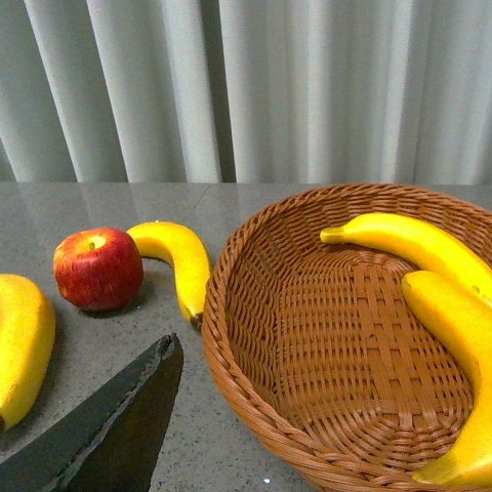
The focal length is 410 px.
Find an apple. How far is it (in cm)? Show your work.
Location: (97, 261)
Opposite edges: (92, 228), (104, 310)
Size in pixels = √((104 − 92)² + (310 − 228)²) = 83 px
Physical size ≈ 7.3 cm
Distance = focal length × physical size ÷ size in pixels = 410 × 7.3 ÷ 83 = 36.1 cm
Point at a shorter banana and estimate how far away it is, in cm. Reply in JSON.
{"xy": [172, 243], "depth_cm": 40.1}
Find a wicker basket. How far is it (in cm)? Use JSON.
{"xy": [320, 358], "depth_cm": 29.6}
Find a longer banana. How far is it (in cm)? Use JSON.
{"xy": [409, 238], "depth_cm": 38.6}
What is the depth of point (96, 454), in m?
0.065
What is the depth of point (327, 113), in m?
0.596
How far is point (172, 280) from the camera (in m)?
0.403
